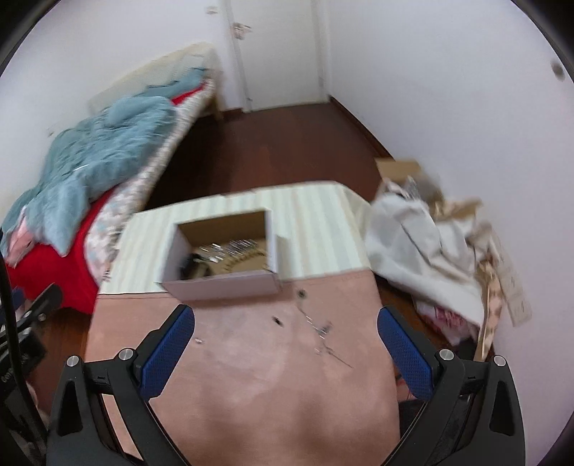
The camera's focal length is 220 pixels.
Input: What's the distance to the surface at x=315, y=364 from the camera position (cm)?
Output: Approximately 27 cm.
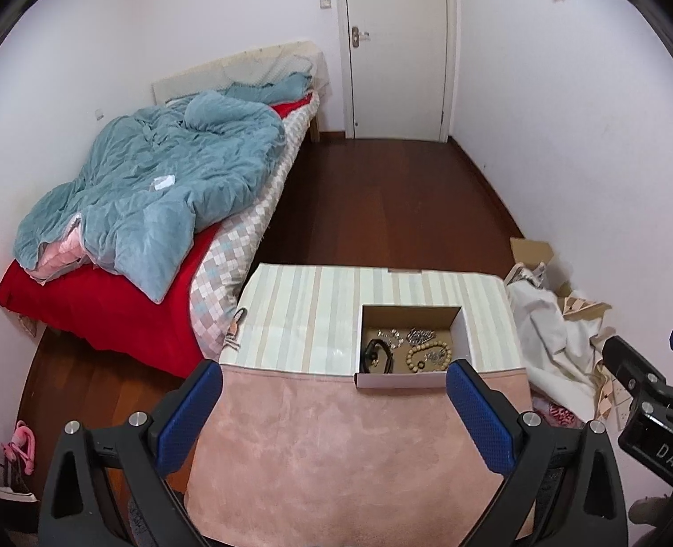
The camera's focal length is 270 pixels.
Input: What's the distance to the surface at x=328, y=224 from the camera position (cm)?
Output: Approximately 141 cm.
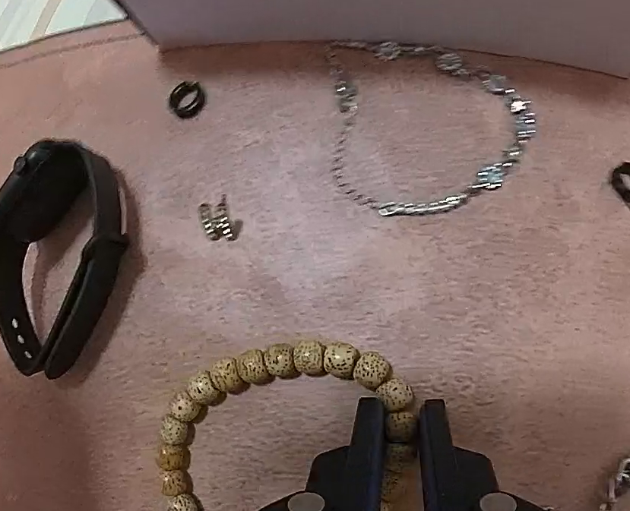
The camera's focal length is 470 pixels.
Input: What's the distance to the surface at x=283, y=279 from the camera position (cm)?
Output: Approximately 14 cm.
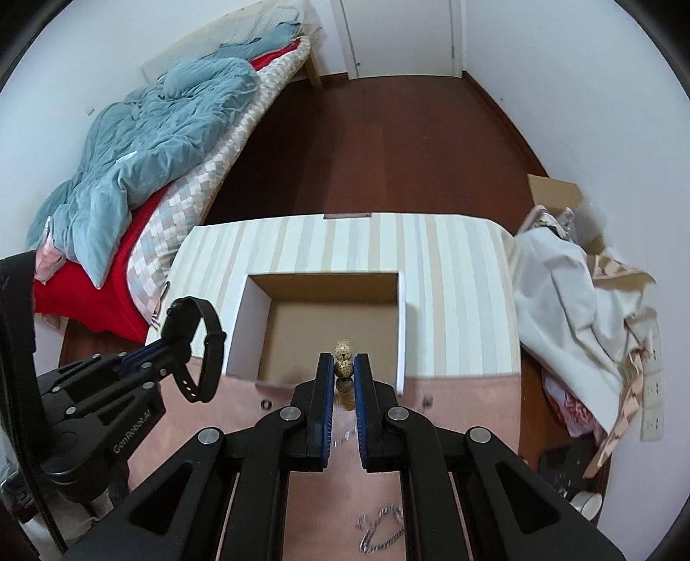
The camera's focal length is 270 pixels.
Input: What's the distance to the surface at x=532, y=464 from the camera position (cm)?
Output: Approximately 50 cm.
